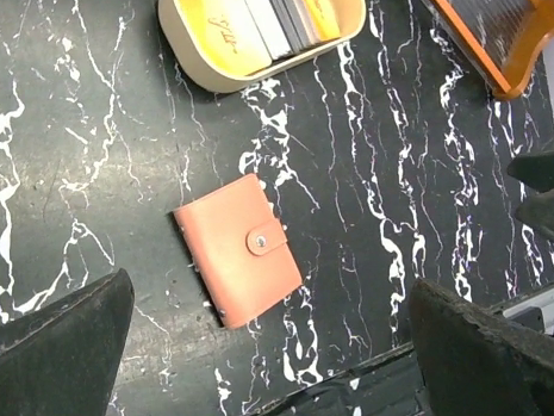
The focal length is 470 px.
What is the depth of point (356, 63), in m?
0.48
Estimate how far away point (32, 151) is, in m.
0.31
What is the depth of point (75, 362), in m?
0.11
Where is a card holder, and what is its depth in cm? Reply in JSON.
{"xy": [232, 234], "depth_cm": 36.9}
